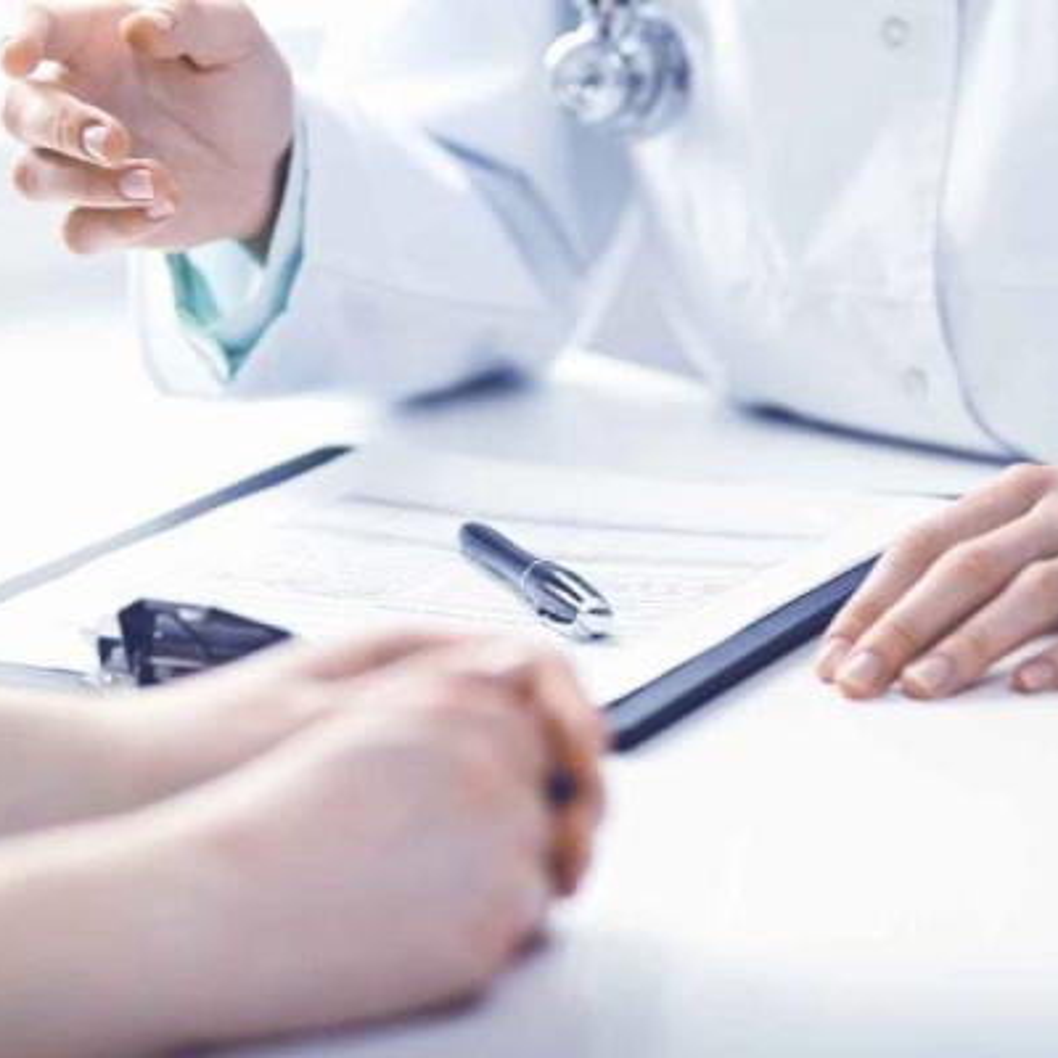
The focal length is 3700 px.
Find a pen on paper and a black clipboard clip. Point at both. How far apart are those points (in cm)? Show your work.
Pen on paper: pixel (540, 583), depth: about 109.3 cm
Black clipboard clip: pixel (178, 641), depth: about 101.1 cm
Difference in the image plane: about 10.1 cm
Depth difference = 109.3 - 101.1 = 8.2 cm
Total distance = sqrt(difference in the image plane^2 + depth difference^2) = sqrt(10.1^2 + 8.2^2) = 13.0 cm
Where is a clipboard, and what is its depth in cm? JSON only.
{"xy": [620, 715], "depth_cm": 101.3}
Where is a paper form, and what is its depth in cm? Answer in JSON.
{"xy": [424, 577], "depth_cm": 113.1}
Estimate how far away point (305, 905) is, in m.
0.840
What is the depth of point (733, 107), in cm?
135.2
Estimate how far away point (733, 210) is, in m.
1.364
